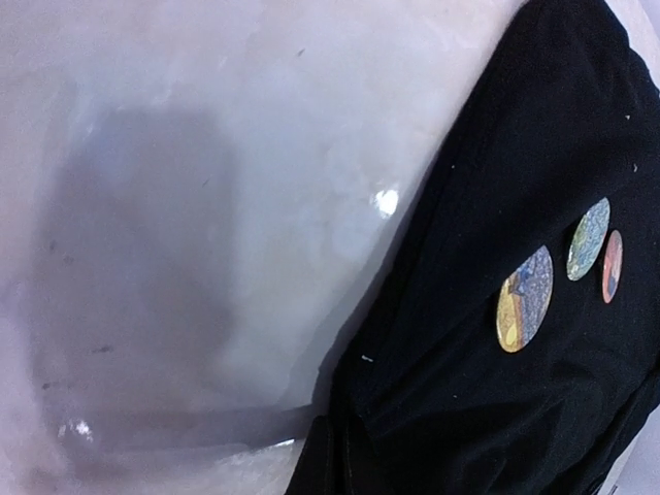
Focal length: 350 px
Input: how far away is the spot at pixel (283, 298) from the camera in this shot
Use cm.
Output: 8.4
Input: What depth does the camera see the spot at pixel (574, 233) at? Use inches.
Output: 5.4
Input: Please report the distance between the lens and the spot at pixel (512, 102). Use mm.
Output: 112
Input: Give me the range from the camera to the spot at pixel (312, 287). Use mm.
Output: 87
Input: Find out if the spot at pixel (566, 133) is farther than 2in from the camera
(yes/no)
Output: yes
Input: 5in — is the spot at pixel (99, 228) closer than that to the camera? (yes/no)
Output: yes
